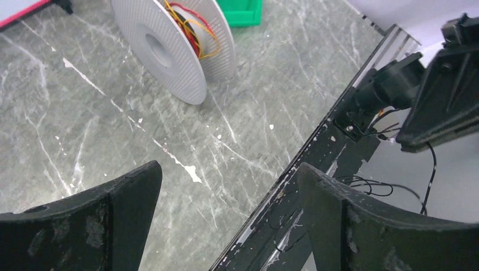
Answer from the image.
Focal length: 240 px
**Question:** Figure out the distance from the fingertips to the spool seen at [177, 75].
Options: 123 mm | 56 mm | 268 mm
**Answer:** 268 mm

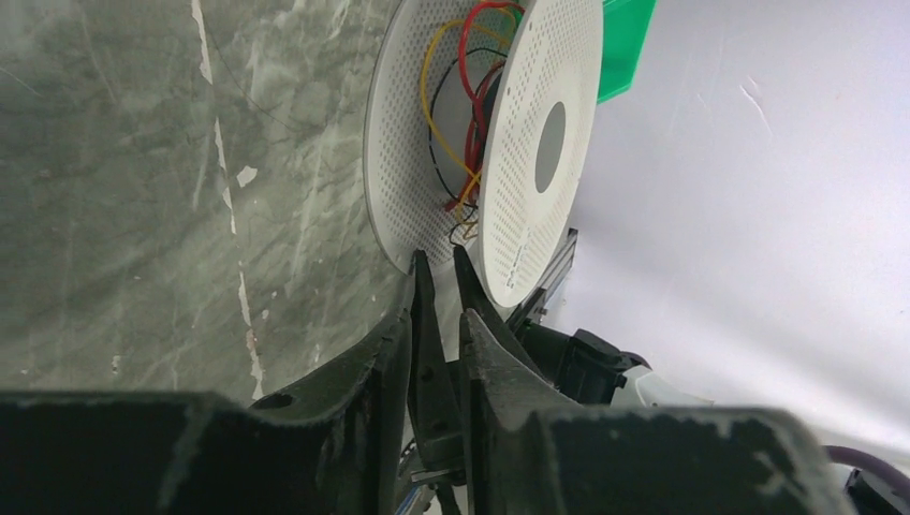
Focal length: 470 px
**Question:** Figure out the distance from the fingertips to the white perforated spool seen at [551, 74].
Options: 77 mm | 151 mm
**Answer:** 151 mm

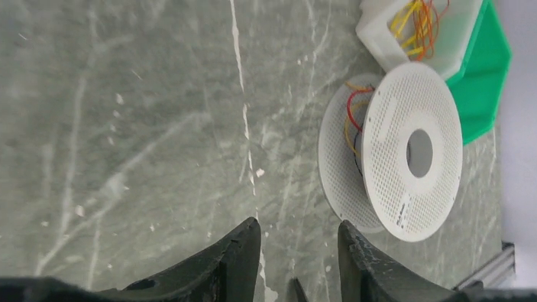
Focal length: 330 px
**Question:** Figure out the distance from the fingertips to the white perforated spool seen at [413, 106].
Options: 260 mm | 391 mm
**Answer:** 260 mm

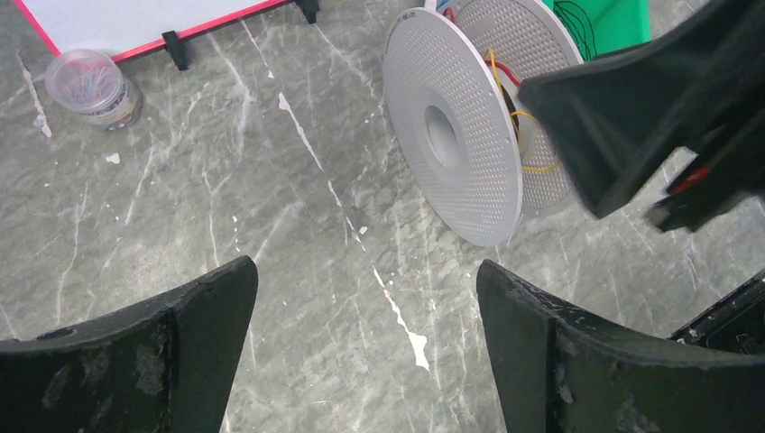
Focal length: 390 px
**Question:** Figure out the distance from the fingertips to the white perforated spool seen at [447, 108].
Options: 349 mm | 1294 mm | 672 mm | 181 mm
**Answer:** 181 mm

